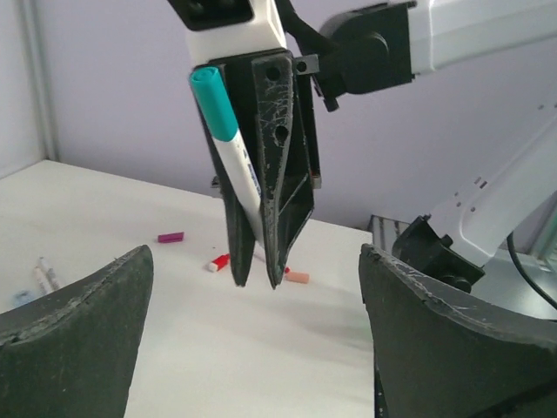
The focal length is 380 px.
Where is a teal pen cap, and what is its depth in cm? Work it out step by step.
Position in the image: (205, 80)
Opposite edges: (201, 68), (227, 141)
Span in pixels = √((227 − 201)² + (141 − 68)²) = 77 px
Actual span ≈ 3.2 cm
Distance = focal length × actual span ÷ span in pixels = 380 × 3.2 ÷ 77 = 15.8 cm
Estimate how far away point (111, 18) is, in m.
0.70
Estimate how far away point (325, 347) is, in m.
0.44
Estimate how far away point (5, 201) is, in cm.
64.1
